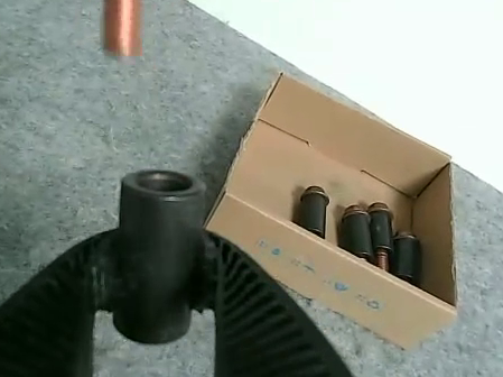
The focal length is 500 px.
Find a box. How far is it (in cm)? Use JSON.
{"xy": [307, 139], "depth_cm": 43.1}
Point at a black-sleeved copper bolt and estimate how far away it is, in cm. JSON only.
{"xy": [314, 199], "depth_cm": 36.7}
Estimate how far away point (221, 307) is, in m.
0.101
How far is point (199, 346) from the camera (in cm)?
28.3
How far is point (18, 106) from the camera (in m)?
0.366
